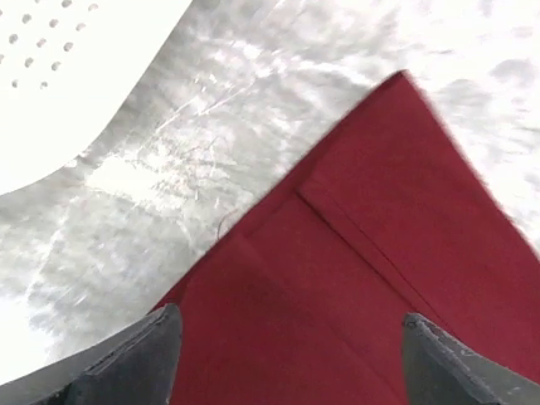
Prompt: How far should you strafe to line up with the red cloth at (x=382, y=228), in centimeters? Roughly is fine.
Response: Around 5 centimeters right.

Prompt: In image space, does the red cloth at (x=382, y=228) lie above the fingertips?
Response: Yes.

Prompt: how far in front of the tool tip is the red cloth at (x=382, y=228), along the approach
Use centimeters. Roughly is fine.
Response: That'd be 15 centimeters.

